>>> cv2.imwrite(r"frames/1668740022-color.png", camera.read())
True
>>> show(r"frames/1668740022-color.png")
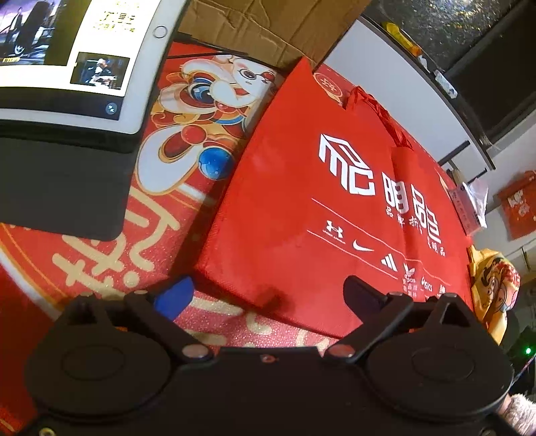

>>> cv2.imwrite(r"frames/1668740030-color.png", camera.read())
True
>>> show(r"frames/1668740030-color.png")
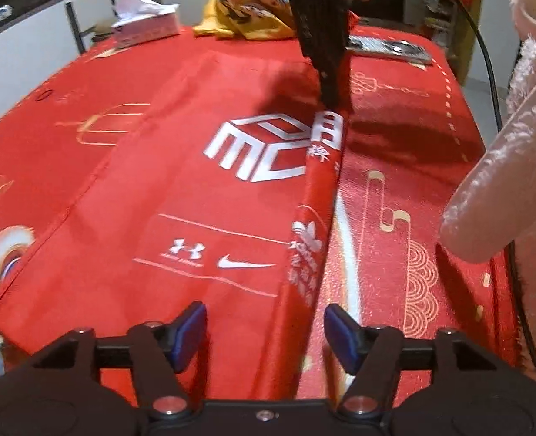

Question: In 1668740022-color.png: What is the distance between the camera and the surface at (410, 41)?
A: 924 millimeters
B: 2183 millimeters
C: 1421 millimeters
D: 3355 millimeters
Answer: A: 924 millimeters

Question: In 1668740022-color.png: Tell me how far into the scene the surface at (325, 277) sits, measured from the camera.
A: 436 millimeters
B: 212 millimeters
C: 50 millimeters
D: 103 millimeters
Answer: B: 212 millimeters

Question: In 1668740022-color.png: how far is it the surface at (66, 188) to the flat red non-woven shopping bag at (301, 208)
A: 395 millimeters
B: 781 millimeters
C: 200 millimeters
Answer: C: 200 millimeters

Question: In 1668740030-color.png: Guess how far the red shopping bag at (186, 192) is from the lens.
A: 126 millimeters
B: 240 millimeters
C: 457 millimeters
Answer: B: 240 millimeters

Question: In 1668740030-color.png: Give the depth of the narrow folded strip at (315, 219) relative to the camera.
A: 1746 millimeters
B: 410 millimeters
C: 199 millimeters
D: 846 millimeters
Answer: C: 199 millimeters

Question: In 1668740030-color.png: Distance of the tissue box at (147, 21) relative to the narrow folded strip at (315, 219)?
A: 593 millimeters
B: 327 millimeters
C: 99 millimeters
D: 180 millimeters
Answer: A: 593 millimeters

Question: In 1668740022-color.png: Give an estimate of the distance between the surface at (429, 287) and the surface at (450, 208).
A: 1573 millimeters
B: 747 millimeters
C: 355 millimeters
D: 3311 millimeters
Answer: C: 355 millimeters

